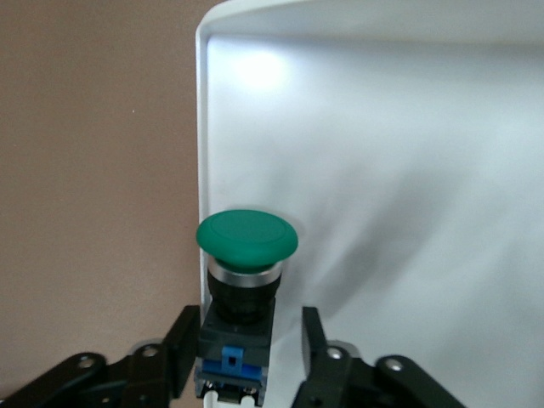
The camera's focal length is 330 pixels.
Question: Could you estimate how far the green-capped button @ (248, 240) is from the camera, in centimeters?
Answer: approx. 14.9 centimeters

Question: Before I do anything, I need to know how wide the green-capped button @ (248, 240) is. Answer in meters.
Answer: approx. 0.047 meters

